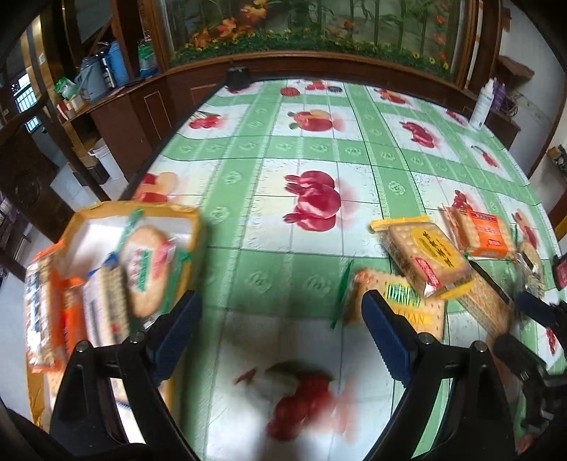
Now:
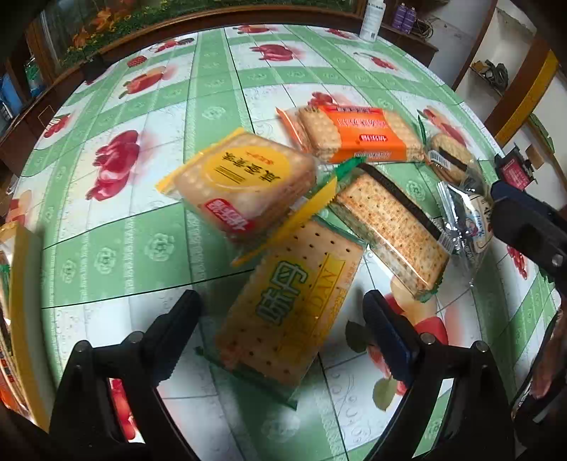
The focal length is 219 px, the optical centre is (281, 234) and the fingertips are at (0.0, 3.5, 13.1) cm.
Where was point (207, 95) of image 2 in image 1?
[385, 167]
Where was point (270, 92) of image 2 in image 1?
[430, 182]
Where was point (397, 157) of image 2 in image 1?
[501, 256]
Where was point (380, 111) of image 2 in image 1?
[496, 219]
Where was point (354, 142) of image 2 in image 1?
[485, 244]
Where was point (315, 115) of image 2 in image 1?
[466, 217]
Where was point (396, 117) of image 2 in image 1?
[503, 223]
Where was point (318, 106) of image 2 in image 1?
[466, 210]
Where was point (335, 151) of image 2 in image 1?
[475, 249]
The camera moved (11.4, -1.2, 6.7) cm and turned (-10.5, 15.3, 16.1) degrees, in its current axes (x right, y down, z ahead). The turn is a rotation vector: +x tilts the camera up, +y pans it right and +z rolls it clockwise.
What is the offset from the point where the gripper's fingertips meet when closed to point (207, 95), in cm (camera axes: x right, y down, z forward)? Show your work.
Match in image 1: (385, 167)
Lens distortion: too large to triangulate
Depth by eye ~ 19.1 cm
Right of the camera ~ -7.9 cm
Down from the camera ~ -14.9 cm
From the fingertips = (right, down, depth) - fingertips = (-7.9, -14.9, 19.1) - (0.0, 3.5, 13.1) = (-7.9, -18.4, 6.0) cm
If I closed now, would that point be between the fingertips? no
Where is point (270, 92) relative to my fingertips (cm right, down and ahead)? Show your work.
Match in image 1: (430, 182)
Lens distortion: too large to triangulate
Depth by eye ~ 19.6 cm
Right of the camera ~ -1.2 cm
Down from the camera ~ -15.1 cm
From the fingertips = (right, down, depth) - fingertips = (-1.2, -15.1, 19.6) - (0.0, 3.5, 13.1) = (-1.2, -18.6, 6.5) cm
If I closed now, would that point be between the fingertips? no
